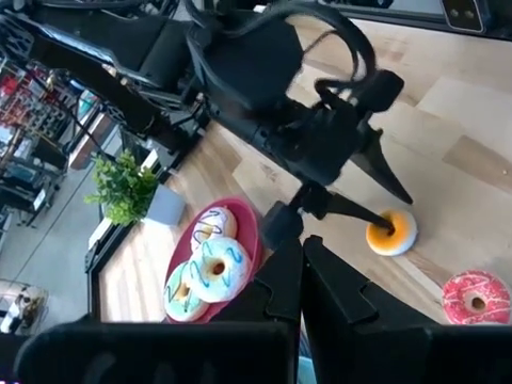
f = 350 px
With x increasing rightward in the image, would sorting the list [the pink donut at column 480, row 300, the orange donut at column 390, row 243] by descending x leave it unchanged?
yes
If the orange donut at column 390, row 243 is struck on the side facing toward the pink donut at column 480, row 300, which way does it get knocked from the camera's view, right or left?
left
